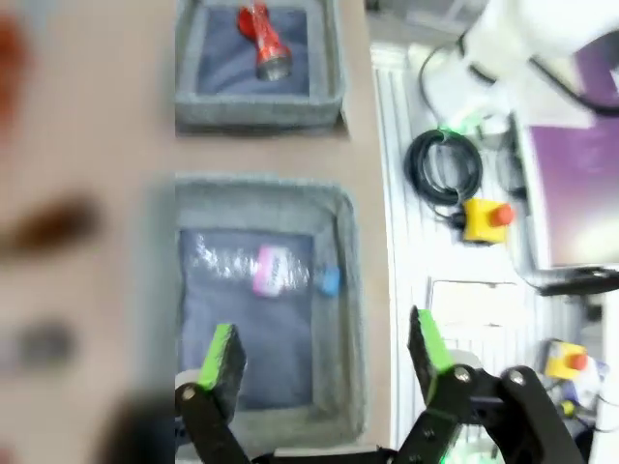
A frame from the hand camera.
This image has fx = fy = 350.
By my estimate, the Plastic basket at pixel (350, 291) is 14.3in from the camera.
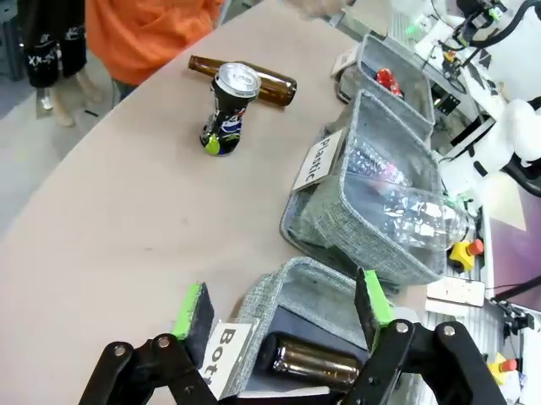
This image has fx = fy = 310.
By my estimate, the spot at (49, 372) is 8.9in from the camera.
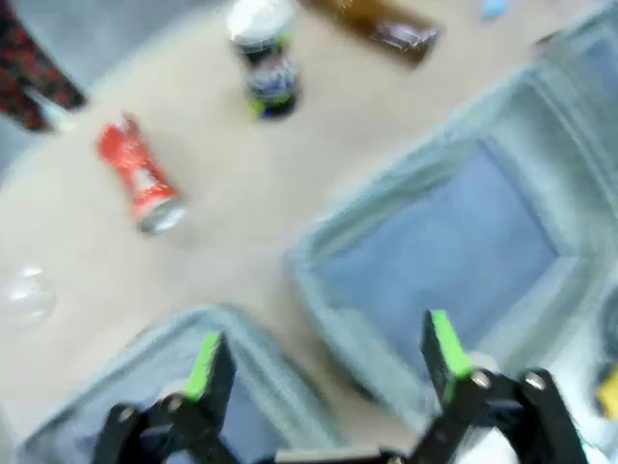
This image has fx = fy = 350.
By my estimate, the table at pixel (233, 252) is 12.9in from the camera.
